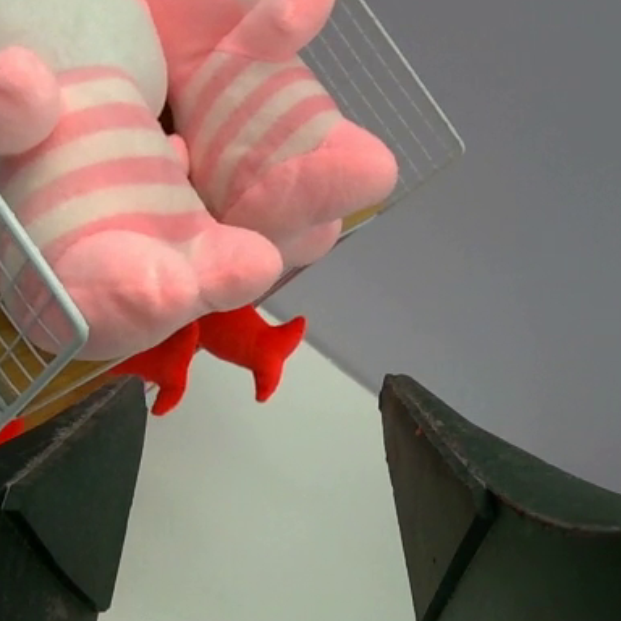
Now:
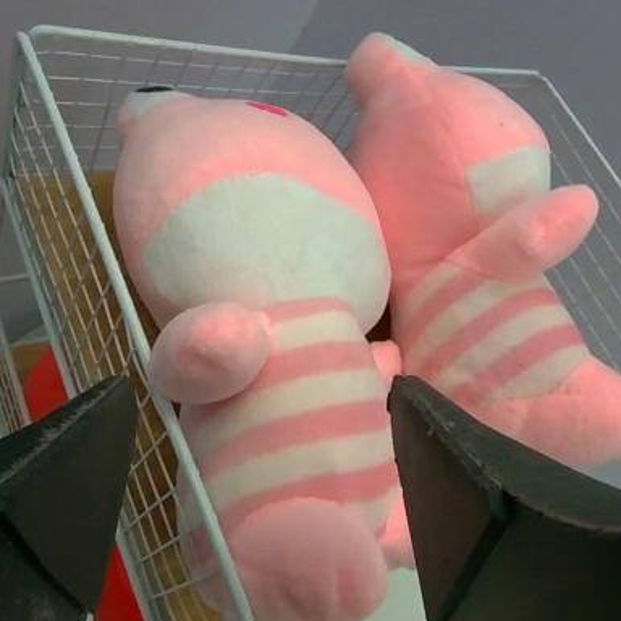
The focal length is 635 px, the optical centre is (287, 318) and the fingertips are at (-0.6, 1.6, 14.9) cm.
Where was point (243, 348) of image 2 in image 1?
[38, 86]
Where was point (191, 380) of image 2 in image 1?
out of view
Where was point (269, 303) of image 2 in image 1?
[54, 69]
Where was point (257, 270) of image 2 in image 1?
[37, 36]
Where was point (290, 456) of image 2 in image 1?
[100, 197]
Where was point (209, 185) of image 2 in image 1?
out of view
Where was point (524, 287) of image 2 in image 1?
[284, 66]
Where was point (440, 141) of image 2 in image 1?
out of view
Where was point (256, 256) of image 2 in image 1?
[33, 21]
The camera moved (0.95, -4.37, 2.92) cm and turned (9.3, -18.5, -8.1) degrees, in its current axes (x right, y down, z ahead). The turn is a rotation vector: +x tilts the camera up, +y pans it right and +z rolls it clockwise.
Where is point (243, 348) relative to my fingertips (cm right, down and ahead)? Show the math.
In image 1: (38, 86)
Lens distortion: small
Corrected for the turn = (38, 86) rotated by (-9.3, 18.5, 8.1) degrees = (284, 192)
Shift in y = 192 − 348 = -156 px
Pixels from centre = 192 − 318 = -126 px
Depth = (focal length × move down − pixels from centre × move ahead) ÷ shift = (635 × (-4.37) − (-126) × 2.92) ÷ (-156) = (-2774.95 − (-367.92)) ÷ (-156) = -2407.03 ÷ (-156) = 15.4 cm
Right of the camera = (x − centre x) × depth ÷ focal length = (243 − 287) × 15.4 ÷ 635 = -1.1 cm
Down from the camera = (y − centre y) × depth ÷ focal length = (348 − 318) × 15.4 ÷ 635 = 0.7 cm
From the fingertips = (right, down, depth) − fingertips = (-1.1, 0.7, 15.4) − (-0.6, 1.6, 14.9) = (-0.5, -0.9, 0.5) cm
Between the fingers? maybe
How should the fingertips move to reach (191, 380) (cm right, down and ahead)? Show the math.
In image 1: out of view, so can't triangulate
Depth ≈ 15.7 cm
Right of the camera = (x − centre x) × depth ÷ focal length = (191 − 287) × 15.7 ÷ 635 = -2.4 cm
Down from the camera = (y − centre y) × depth ÷ focal length = (380 − 318) × 15.7 ÷ 635 = 1.5 cm
From the fingertips = (right, down, depth) − fingertips = (-2.4, 1.5, 15.7) − (-0.6, 1.6, 14.9) = (-1.8, -0.1, 0.8) cm
Between the fingers? maybe
